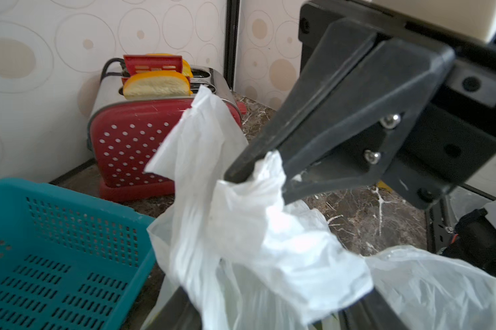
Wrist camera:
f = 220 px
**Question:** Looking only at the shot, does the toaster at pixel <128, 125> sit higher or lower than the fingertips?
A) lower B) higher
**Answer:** B

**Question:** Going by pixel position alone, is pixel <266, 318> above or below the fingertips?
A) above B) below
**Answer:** B

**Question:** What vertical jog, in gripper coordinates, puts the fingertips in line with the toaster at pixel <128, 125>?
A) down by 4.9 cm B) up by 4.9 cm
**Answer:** A

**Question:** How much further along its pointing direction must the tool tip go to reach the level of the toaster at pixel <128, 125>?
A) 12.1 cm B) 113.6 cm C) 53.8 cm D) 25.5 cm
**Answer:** D

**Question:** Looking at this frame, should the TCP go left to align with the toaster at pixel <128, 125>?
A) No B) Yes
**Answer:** B

